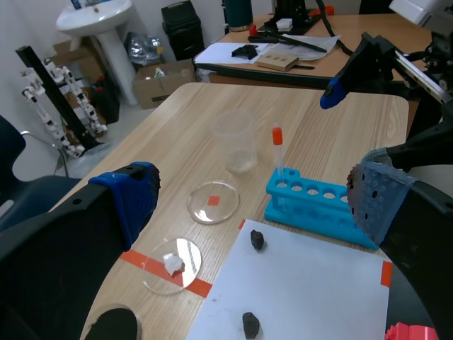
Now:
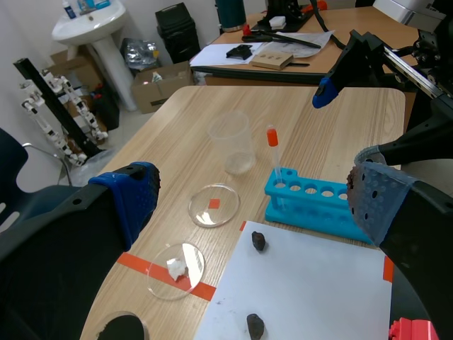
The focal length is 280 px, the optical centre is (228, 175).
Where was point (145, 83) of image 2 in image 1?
[147, 78]
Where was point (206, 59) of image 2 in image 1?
[211, 57]
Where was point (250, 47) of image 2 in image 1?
[256, 47]
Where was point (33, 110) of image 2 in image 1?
[33, 98]
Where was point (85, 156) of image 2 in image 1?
[83, 148]
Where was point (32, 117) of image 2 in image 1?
[32, 105]
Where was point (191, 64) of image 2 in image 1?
[195, 61]
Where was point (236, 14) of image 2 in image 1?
[243, 14]
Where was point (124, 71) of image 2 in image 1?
[126, 65]
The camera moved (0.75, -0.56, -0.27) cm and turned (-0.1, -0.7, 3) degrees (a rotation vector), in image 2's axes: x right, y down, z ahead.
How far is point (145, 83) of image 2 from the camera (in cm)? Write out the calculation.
Same point in image 1: (147, 78)
Lens distortion: small
With the camera's turn undone = (147, 78) rotated by (0.1, 0.7, -3) degrees = (146, 82)
Shift in x = 146 - 145 = 1 px, too small to triangulate
Depth ~ 224.0 cm
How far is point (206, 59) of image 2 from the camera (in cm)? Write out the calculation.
Same point in image 1: (211, 57)
Lens distortion: small
With the camera's turn undone = (211, 57) rotated by (0.1, 0.7, -3) degrees = (208, 57)
Shift in x = 208 - 206 = 2 px, too small to triangulate
Depth ~ 93.6 cm
